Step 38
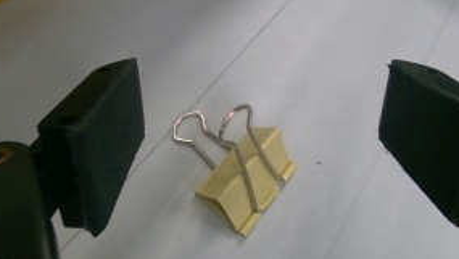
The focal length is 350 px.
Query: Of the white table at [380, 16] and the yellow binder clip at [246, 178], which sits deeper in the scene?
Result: the white table
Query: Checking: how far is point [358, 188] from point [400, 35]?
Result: around 11.3 cm
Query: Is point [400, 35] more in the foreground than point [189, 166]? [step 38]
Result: no
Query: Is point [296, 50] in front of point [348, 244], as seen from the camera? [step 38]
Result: no
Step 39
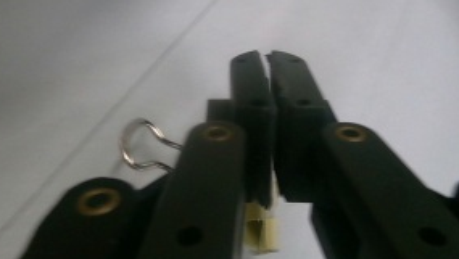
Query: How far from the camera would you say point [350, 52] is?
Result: around 18.3 cm
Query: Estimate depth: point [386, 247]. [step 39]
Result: around 5.3 cm
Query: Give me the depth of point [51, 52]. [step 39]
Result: around 11.7 cm
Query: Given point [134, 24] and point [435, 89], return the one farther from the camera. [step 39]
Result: point [435, 89]
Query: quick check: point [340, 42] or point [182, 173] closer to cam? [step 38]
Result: point [182, 173]
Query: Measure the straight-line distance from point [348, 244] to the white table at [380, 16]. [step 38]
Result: around 14.9 cm
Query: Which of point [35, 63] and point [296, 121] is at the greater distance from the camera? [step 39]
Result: point [35, 63]
